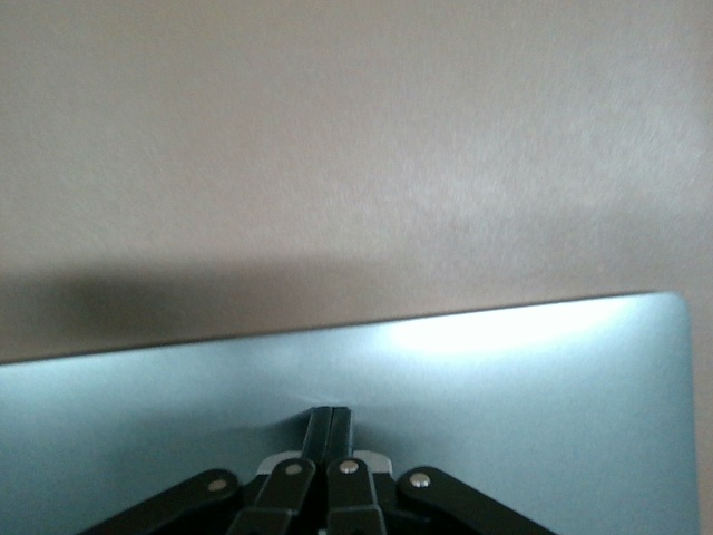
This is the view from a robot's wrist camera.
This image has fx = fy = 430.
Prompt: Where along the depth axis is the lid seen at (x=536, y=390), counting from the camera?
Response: 16.9cm.

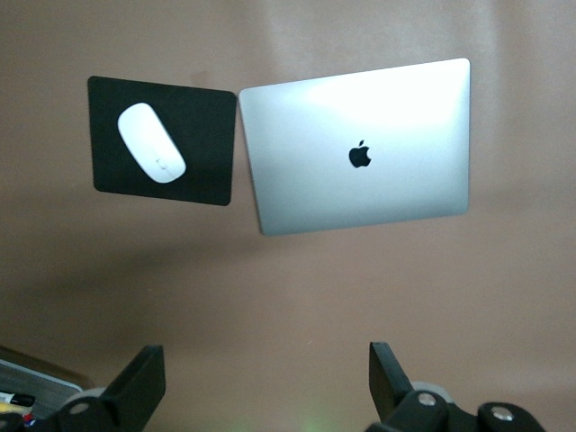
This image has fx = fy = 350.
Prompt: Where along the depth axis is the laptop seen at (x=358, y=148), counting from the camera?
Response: 48.2cm.

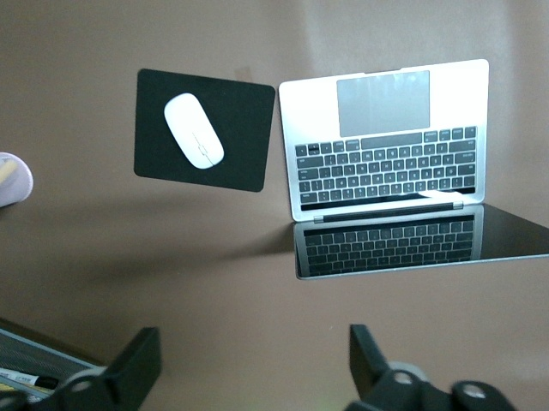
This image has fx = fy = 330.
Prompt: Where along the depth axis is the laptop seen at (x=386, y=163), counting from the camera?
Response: 50.6cm.

